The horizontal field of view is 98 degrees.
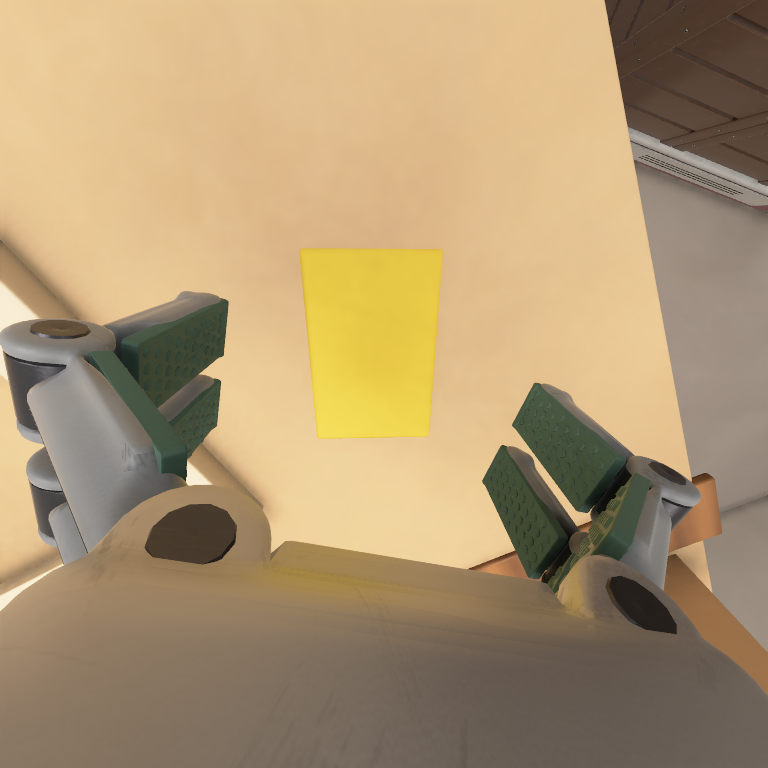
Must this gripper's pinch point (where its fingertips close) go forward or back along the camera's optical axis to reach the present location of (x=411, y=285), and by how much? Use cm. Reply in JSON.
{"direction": "forward", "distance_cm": 8.2}

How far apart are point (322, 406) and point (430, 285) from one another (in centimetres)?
11.4

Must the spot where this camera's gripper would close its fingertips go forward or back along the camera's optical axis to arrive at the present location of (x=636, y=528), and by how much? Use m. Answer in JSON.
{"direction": "back", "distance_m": 0.068}

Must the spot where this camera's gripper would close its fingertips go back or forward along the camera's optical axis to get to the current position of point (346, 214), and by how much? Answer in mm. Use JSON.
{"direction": "forward", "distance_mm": 64}

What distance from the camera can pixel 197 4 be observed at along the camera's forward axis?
6.04 inches

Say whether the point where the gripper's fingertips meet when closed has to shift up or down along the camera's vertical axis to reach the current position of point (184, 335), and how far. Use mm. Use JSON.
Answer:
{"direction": "up", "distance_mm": 20}

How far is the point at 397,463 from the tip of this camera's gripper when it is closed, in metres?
0.155

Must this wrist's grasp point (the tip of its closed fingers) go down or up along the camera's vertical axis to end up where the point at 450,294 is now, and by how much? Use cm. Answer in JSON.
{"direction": "up", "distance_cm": 6.5}

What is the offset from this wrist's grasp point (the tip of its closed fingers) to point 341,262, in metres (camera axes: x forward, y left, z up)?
(0.074, 0.022, 0.081)

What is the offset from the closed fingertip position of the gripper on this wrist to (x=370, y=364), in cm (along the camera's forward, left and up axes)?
(10.4, 0.6, 2.1)

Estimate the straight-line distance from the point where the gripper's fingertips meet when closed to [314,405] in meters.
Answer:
0.126

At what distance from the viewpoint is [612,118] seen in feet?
0.585

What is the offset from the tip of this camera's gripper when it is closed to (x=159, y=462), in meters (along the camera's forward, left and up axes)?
(-0.083, 0.027, -0.003)

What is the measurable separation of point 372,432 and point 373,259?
0.411ft

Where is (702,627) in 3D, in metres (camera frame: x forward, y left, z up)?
(0.286, -0.273, -0.208)

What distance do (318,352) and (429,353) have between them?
76 millimetres

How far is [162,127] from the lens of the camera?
17.2 cm

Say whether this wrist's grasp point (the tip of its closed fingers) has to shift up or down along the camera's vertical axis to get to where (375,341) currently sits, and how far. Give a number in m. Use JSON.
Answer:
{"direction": "up", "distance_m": 0.036}

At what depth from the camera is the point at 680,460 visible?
0.929ft

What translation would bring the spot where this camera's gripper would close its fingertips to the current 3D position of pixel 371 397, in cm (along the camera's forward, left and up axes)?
(11.5, 0.5, -0.2)
